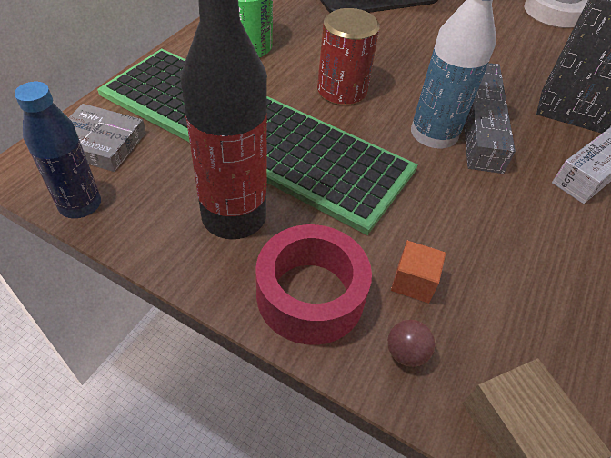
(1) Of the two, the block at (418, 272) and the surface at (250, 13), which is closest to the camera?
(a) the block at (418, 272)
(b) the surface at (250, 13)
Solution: a
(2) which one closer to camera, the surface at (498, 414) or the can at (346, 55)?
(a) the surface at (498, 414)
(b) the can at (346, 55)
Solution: a
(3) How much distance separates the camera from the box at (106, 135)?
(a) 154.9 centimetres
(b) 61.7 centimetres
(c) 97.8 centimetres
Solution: b
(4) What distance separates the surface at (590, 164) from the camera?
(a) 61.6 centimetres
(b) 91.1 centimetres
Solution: a
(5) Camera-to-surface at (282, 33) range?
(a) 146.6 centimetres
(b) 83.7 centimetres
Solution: b
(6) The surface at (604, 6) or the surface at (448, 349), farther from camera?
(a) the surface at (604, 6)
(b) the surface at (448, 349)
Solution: a
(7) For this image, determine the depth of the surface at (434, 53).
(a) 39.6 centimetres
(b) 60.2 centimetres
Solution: b
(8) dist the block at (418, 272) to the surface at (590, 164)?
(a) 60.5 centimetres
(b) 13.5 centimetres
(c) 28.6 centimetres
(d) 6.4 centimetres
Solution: c
